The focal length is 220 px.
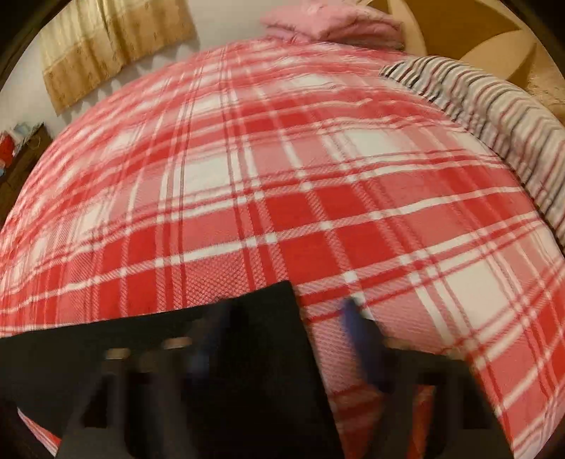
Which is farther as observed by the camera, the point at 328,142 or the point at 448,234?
the point at 328,142

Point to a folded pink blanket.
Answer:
[332, 21]

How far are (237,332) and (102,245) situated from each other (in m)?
0.17

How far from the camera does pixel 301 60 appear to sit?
0.34 m

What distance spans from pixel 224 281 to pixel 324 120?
19.6cm

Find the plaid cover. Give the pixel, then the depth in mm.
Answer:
(282, 176), 174 mm

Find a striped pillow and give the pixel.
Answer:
(494, 117)

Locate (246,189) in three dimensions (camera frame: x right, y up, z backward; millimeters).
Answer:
(-31, 43, -170)

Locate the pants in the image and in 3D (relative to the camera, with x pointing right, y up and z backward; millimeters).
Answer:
(254, 370), at (-16, -69, -102)

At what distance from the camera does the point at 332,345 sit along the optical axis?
0.346 feet

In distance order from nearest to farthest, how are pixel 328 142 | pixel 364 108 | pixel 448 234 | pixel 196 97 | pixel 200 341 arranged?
1. pixel 200 341
2. pixel 448 234
3. pixel 328 142
4. pixel 364 108
5. pixel 196 97

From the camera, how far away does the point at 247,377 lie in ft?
0.33

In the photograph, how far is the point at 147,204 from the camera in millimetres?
176

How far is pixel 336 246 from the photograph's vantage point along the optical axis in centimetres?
13.8

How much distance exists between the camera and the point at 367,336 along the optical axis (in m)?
0.08

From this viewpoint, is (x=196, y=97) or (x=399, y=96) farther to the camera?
(x=196, y=97)

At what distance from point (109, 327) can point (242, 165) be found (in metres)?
0.18

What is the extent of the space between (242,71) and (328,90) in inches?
8.76

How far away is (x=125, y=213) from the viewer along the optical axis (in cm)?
17.5

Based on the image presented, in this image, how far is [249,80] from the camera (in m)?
0.30

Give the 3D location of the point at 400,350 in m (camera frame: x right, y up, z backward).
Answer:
(0.044, -0.041, -0.066)
